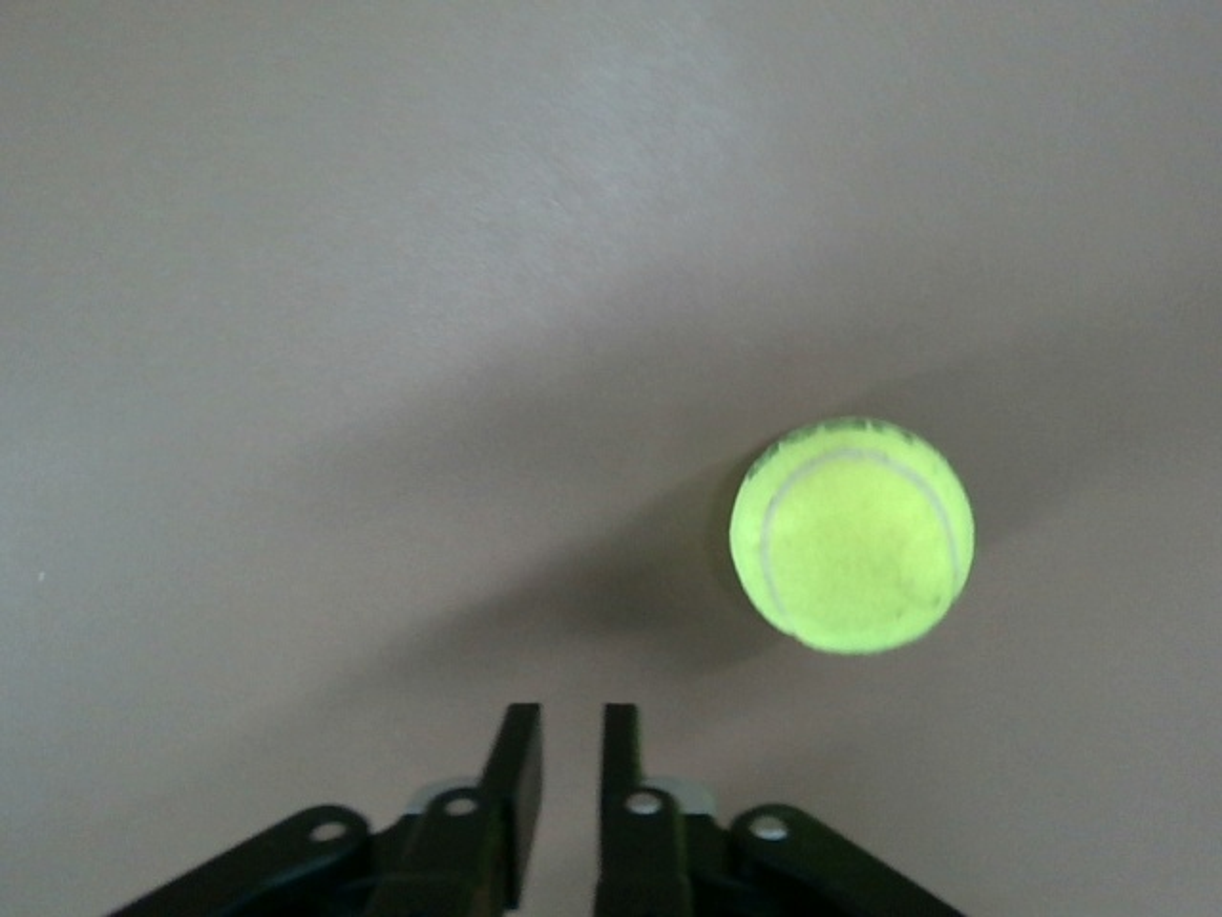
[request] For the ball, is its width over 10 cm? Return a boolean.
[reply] False
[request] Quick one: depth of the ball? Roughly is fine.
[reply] 18 cm.
